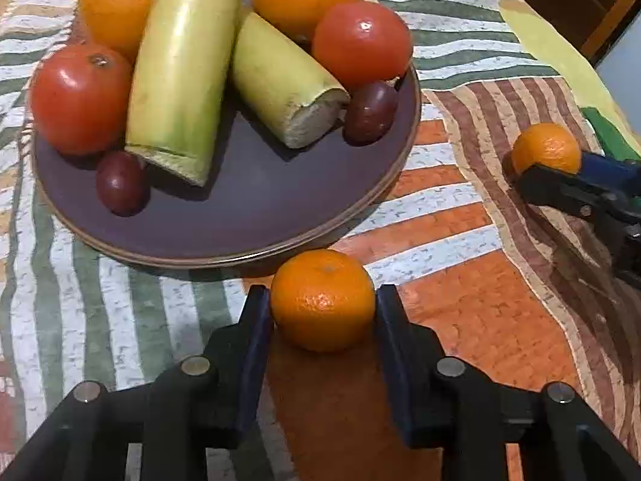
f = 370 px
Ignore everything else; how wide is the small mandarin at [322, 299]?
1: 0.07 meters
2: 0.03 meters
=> 2
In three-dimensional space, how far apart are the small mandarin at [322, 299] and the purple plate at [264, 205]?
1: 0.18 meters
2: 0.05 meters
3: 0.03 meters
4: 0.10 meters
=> 2
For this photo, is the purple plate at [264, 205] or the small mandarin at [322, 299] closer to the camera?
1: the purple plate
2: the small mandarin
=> 2
